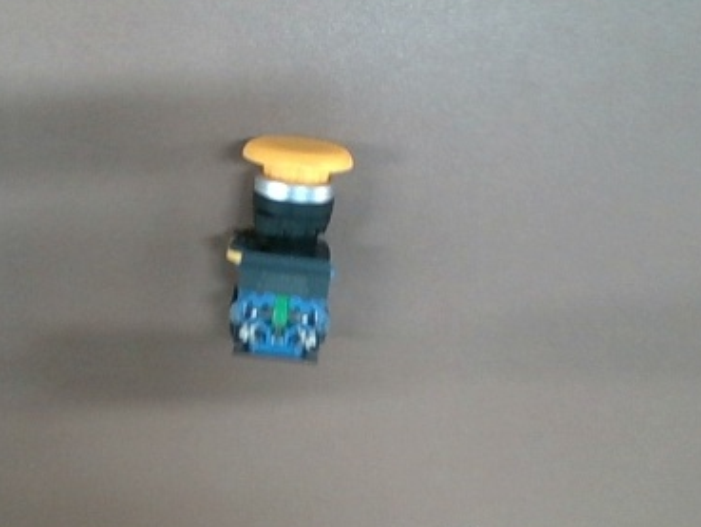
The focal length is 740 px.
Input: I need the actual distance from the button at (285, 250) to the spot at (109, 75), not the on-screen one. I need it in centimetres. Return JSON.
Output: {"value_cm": 9.2}
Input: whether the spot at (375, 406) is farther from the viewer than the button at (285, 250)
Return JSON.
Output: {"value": true}
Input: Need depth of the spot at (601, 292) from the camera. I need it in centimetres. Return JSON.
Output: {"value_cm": 30.6}
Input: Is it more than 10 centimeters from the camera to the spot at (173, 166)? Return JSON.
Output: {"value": true}
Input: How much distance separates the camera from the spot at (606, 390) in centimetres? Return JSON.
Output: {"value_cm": 31.8}
